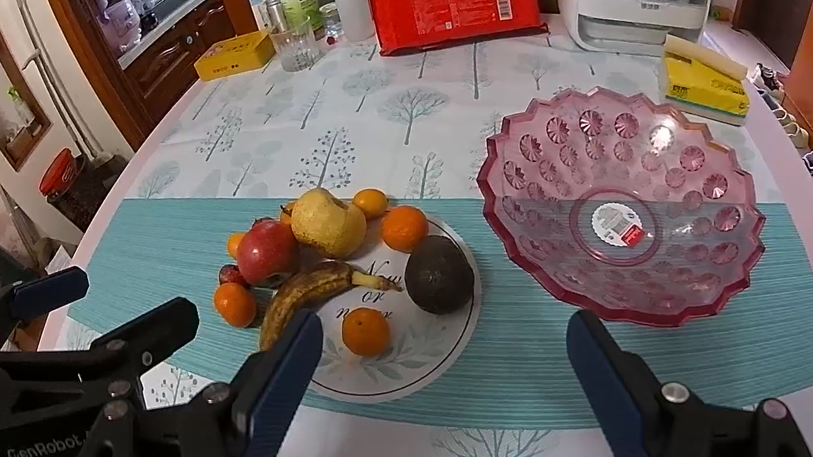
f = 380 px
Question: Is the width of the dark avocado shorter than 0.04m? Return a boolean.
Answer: False

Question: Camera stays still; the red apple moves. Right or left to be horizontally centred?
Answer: Right

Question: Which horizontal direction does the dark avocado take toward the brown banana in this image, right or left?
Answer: Left

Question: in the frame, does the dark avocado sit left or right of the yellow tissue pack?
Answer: Left

